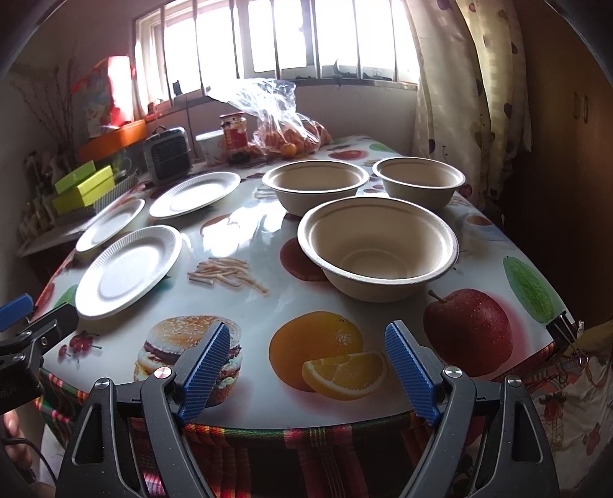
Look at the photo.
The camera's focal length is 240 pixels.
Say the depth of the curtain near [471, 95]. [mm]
376 mm

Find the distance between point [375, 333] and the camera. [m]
0.158 m

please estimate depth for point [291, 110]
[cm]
54.8 cm

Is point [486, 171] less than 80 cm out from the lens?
yes

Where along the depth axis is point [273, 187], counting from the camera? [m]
0.250 m

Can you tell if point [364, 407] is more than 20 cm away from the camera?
no

